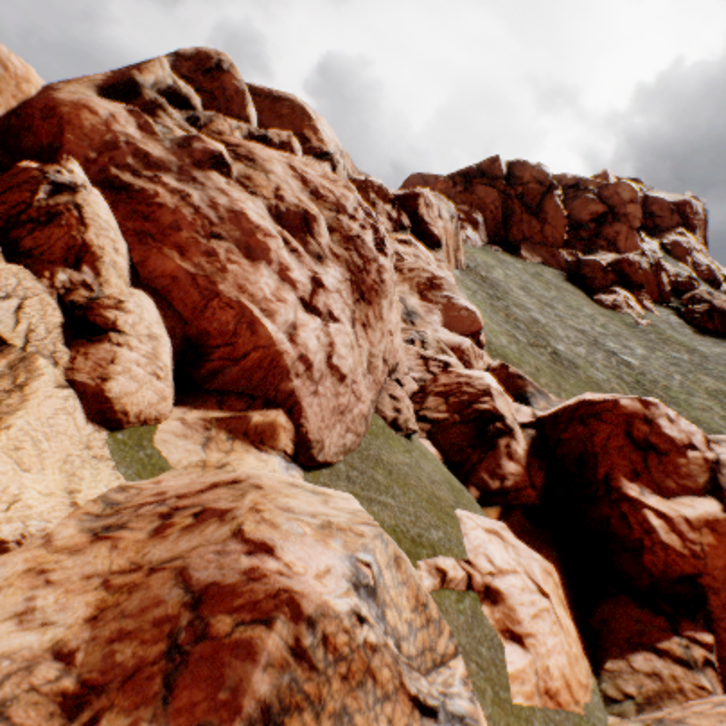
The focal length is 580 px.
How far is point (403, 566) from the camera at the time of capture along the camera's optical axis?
230 inches

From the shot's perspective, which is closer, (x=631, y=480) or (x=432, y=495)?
(x=432, y=495)

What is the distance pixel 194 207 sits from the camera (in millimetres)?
10969

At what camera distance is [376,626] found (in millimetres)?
4687

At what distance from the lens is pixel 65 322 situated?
872cm

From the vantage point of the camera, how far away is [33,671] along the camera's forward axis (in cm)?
439

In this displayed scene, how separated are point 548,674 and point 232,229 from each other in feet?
31.5

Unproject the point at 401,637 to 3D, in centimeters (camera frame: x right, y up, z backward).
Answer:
(36, -249, -532)

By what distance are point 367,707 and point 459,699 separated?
3.86ft

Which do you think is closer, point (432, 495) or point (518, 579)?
point (518, 579)

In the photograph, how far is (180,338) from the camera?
9924 millimetres

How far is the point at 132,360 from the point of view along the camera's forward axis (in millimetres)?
8448

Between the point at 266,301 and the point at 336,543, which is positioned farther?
the point at 266,301

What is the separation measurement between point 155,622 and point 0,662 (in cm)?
109

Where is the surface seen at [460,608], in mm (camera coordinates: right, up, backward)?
(1622, -4025, -9571)

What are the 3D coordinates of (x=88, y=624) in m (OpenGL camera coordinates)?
(-2.23, -2.13, -4.82)

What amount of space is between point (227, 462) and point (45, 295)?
3724 millimetres

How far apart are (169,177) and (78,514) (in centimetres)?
714

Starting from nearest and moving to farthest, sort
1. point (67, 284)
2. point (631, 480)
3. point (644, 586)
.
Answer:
point (67, 284), point (644, 586), point (631, 480)

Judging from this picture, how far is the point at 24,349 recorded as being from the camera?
7.74 metres

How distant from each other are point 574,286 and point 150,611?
60.0 metres

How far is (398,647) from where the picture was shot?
522cm

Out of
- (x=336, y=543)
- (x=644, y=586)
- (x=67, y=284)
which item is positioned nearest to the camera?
(x=336, y=543)
